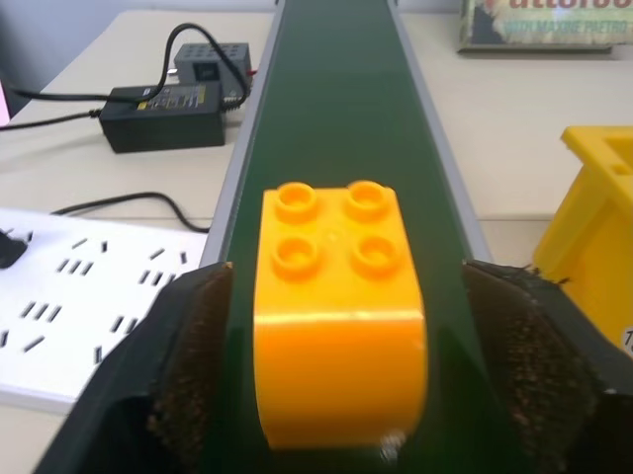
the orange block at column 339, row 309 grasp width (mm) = 33
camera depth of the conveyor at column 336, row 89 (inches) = 8.1
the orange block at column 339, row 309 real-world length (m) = 0.061
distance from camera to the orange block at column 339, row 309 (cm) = 7.7
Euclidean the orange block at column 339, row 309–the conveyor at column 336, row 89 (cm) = 16.0
